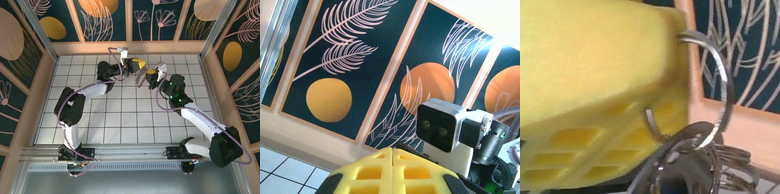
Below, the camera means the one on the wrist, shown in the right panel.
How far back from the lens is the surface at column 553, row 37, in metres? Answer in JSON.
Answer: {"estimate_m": 0.076}
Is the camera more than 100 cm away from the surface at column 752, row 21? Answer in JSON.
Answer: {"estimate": false}
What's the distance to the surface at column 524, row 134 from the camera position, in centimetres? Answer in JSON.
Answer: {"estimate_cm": 7.6}
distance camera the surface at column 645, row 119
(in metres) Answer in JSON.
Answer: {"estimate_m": 0.082}
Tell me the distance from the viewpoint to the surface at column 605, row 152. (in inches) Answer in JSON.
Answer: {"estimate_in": 3.7}
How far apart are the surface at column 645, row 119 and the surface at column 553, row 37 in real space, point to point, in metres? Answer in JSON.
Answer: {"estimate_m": 0.024}
